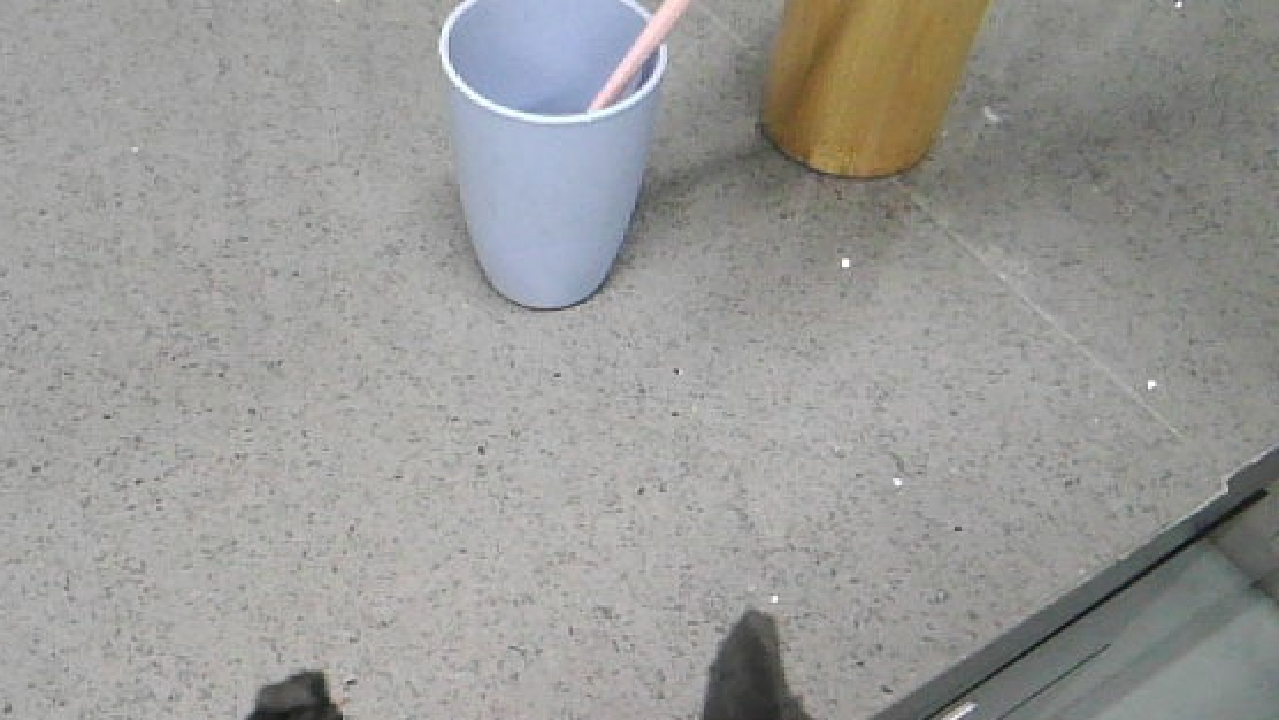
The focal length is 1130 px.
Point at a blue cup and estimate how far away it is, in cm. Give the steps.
Pixel: (550, 171)
Opposite edges: (456, 154), (647, 154)
Size in the image = 647 - 456 = 191 px
True size ≈ 6.7 cm
Distance from the camera = focal length · true size / size in the image = 1130 · 6.7 / 191 = 39.6 cm
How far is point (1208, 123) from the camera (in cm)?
53.3
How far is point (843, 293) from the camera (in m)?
0.471
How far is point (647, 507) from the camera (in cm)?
41.2
